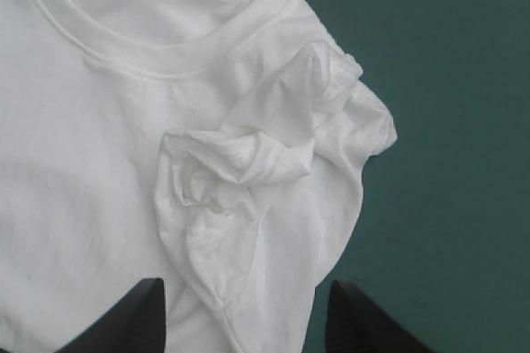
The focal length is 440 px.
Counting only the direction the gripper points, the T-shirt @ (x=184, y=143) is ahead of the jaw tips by 17.1 cm.
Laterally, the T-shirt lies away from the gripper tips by 3.7 cm to the left.
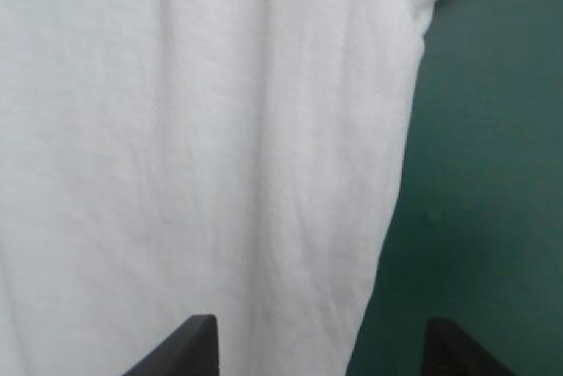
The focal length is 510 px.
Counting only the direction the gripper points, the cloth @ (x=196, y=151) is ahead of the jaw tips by 5.9 cm.
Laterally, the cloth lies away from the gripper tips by 4.0 cm to the left.
